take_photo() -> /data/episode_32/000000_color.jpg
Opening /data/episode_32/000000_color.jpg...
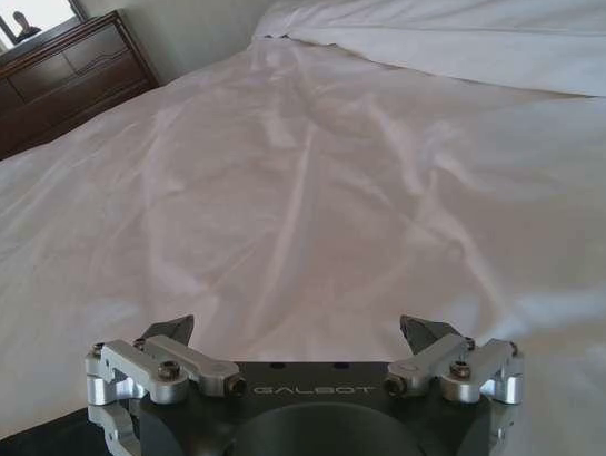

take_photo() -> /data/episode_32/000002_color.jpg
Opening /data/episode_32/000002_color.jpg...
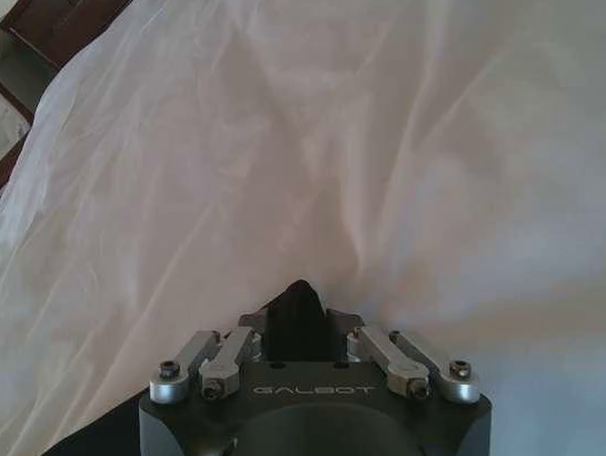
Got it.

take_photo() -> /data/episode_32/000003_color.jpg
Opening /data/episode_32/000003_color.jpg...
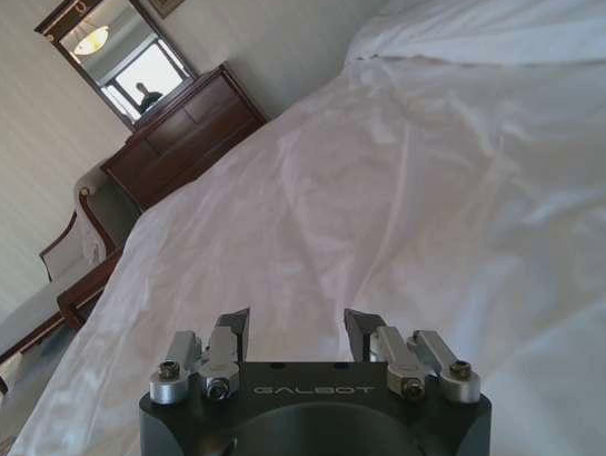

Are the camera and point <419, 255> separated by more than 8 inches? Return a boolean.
True
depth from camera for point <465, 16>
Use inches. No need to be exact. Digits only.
30
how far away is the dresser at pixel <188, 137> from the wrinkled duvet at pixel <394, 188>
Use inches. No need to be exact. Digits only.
104
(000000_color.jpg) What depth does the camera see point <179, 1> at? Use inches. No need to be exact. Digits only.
113
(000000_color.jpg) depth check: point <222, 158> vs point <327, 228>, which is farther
point <222, 158>
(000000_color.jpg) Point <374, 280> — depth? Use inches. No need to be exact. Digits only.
12
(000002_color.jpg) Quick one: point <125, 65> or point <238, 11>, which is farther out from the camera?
point <125, 65>
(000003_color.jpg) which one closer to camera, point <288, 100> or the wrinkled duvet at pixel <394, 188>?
wrinkled duvet at pixel <394, 188>
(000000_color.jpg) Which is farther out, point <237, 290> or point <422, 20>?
point <422, 20>
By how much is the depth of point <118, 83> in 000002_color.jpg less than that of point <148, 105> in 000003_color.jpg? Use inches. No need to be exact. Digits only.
102
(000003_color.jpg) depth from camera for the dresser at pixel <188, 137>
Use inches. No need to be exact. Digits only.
119
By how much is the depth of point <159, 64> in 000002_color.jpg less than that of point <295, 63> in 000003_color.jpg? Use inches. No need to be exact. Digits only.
108
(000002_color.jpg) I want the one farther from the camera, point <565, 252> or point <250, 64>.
point <250, 64>
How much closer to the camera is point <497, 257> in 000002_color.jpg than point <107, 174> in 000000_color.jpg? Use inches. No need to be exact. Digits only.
23
